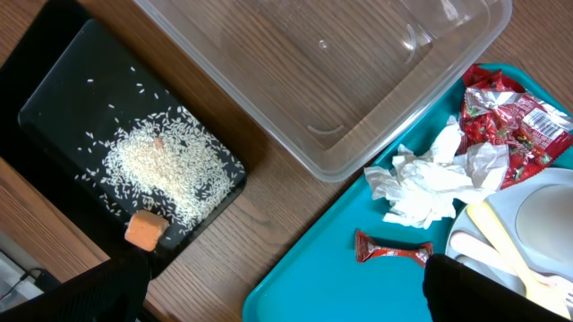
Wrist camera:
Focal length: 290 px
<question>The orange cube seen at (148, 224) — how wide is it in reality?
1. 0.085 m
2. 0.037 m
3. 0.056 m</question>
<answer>2</answer>
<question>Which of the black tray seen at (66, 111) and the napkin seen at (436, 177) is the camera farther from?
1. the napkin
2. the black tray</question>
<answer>2</answer>
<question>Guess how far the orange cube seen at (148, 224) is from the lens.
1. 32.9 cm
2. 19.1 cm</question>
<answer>1</answer>
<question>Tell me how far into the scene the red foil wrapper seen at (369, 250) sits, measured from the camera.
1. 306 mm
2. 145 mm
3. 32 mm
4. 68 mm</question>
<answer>1</answer>
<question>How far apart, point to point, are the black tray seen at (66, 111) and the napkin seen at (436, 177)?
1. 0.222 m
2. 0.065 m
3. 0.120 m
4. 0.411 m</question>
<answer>4</answer>
